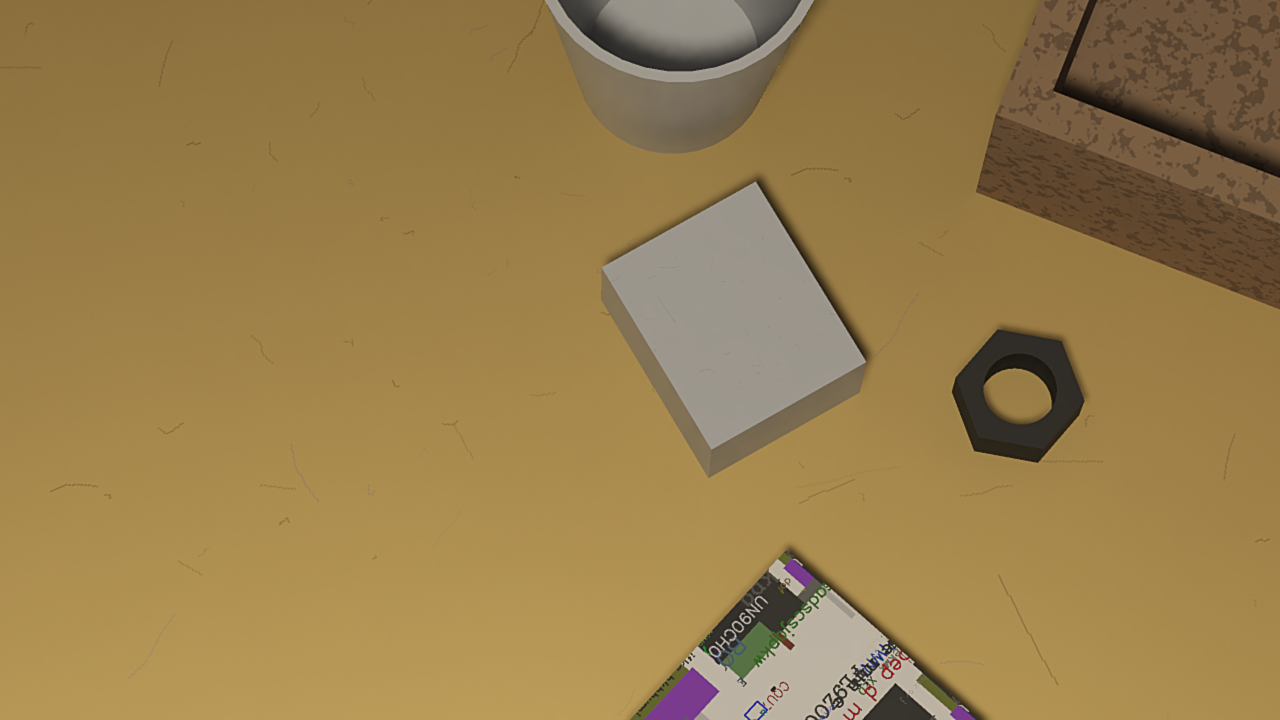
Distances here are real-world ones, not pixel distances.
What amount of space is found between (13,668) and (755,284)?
0.771 ft

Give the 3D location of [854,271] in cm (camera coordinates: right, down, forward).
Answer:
(6.2, -2.5, 151.6)

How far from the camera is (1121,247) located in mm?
1518

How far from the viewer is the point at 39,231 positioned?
59.71 inches

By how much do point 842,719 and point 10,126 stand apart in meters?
0.298

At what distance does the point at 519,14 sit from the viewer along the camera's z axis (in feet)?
5.036

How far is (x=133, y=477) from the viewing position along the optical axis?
1.498 m

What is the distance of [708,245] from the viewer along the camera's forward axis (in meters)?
1.482

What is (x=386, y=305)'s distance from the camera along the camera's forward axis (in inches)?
59.54

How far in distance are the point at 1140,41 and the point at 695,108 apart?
0.151m

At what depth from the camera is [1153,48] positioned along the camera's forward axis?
1.532 meters

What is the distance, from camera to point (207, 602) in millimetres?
1489

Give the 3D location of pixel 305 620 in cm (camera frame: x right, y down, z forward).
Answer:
(-9.4, 7.4, 148.8)

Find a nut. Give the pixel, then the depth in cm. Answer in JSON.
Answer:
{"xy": [1034, 361], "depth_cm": 149.7}

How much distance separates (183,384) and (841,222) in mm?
195
